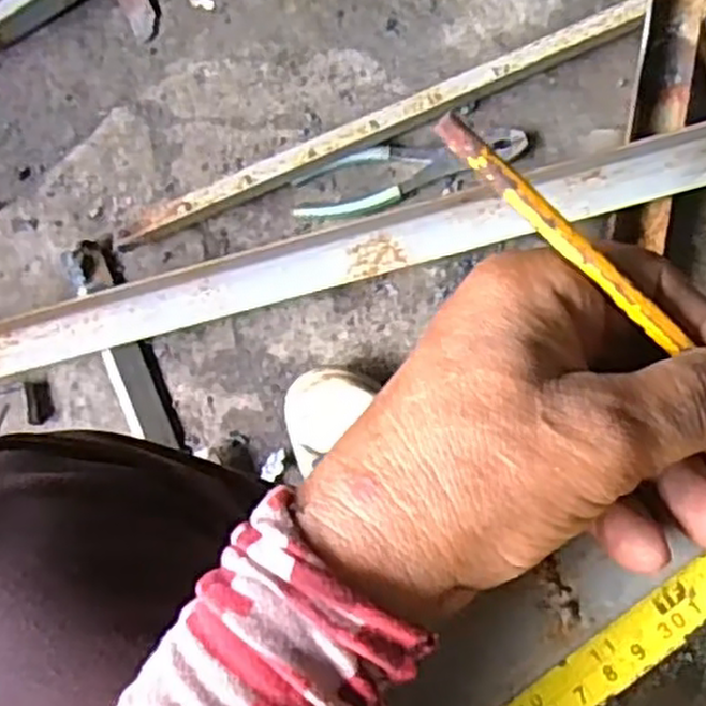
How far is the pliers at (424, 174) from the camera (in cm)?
72.3
